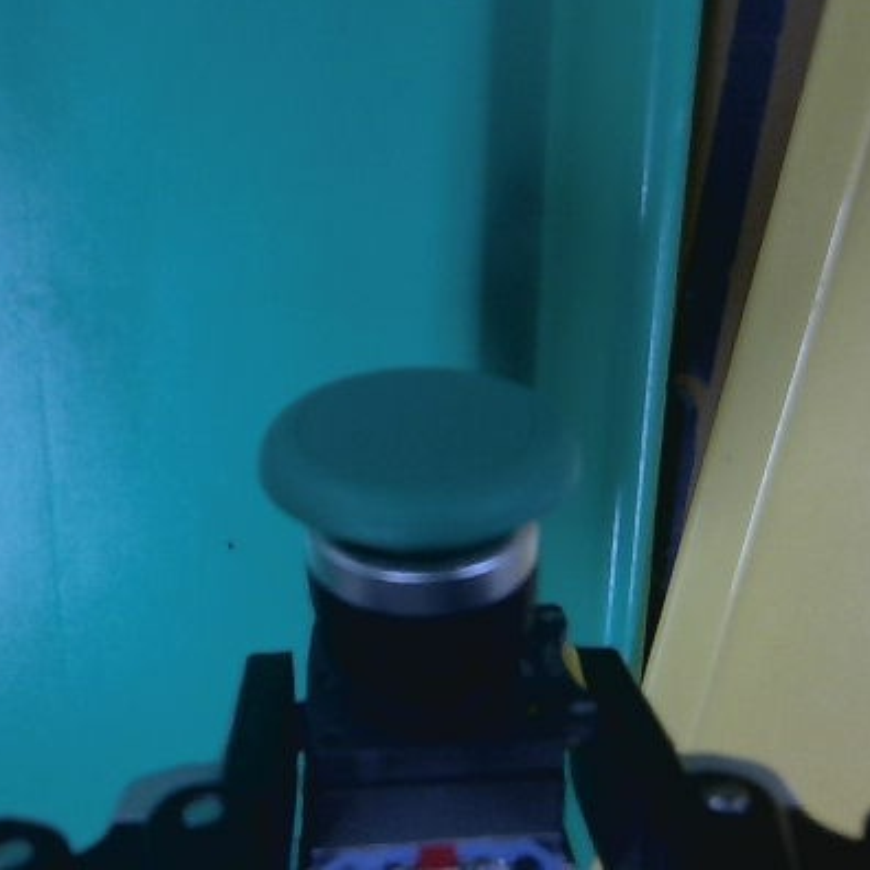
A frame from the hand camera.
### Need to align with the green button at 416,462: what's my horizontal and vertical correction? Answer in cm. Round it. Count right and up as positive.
(+0, +4)

